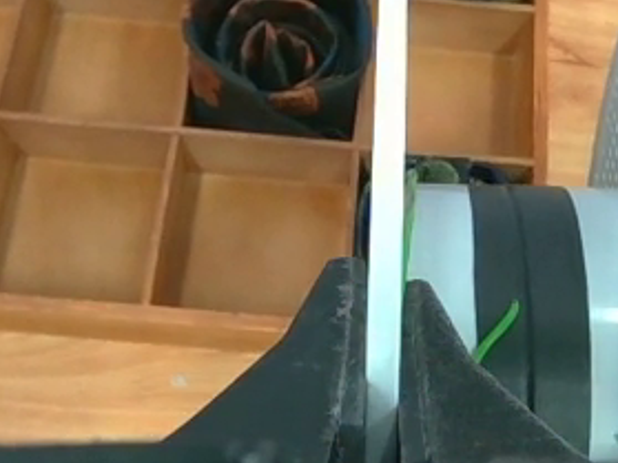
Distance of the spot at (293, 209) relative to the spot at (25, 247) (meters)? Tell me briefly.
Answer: The spot at (25, 247) and the spot at (293, 209) are 0.129 meters apart.
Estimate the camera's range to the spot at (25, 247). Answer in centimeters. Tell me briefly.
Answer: Relative to the camera, the spot at (25, 247) sits at a depth of 47.0 centimeters.
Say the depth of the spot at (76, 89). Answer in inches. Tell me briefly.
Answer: Looking through the camera, the spot at (76, 89) is about 19.6 inches away.
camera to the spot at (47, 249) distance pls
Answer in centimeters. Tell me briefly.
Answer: From the viewpoint of this photo, the spot at (47, 249) is 47.0 centimeters away.
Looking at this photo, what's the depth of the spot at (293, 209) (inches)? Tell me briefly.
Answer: In camera coordinates, the spot at (293, 209) has a depth of 18.8 inches.
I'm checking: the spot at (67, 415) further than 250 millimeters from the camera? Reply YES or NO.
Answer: YES
